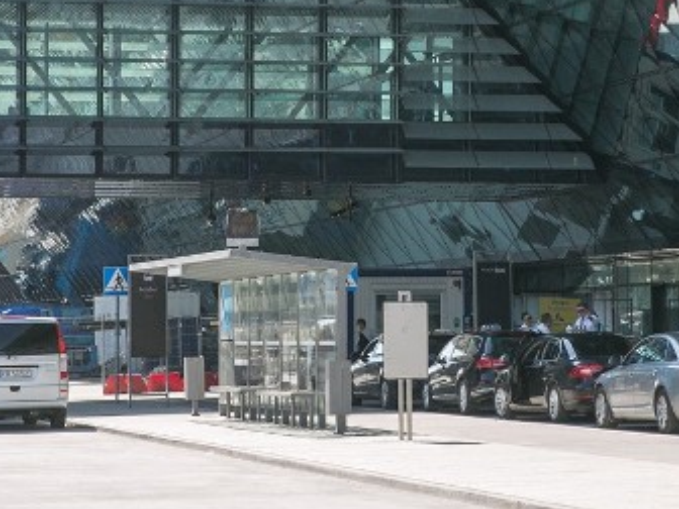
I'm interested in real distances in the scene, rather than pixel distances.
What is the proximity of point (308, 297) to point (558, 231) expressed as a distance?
19872 mm

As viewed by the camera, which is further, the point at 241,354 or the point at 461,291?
the point at 461,291

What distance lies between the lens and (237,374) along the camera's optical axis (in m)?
41.1

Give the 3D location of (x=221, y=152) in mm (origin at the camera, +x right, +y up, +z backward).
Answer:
(-2500, 2157, -53940)

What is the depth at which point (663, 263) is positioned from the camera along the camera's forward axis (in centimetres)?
5260

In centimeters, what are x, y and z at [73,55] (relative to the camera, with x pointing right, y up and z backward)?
(-558, 418, -5348)

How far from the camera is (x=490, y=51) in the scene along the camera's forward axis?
2160 inches

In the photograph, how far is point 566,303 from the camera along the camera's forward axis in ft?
166

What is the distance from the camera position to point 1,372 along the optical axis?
40.7m

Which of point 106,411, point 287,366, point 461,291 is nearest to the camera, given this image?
point 287,366

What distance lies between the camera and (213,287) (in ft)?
244

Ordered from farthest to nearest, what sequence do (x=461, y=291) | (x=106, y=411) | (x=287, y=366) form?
(x=461, y=291)
(x=106, y=411)
(x=287, y=366)

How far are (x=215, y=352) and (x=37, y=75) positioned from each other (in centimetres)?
2045

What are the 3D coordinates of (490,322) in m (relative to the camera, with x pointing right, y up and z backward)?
(3.29, -1.48, -55.87)

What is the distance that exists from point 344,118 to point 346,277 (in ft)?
63.5

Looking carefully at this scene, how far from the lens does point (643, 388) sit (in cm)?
3618

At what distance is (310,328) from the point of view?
3697 centimetres

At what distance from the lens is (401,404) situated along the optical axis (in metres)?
34.3

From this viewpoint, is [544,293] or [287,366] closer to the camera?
[287,366]

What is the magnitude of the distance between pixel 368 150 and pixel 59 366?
15103 millimetres

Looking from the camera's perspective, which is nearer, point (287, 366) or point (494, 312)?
point (287, 366)

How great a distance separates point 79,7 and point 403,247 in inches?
541

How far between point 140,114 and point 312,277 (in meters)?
17.7
